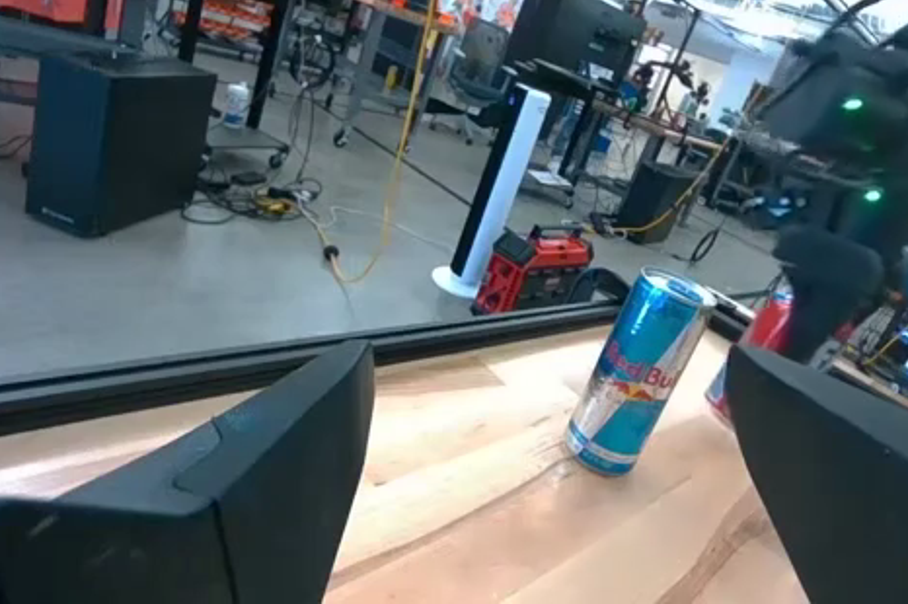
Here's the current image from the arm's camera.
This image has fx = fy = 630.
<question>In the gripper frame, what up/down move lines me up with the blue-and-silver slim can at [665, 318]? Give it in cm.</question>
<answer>10.7 cm down.</answer>
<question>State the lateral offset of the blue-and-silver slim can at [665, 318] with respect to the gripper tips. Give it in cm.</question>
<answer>9.2 cm to the right.</answer>
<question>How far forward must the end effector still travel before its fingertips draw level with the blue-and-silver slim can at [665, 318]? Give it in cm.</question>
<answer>24.9 cm.</answer>
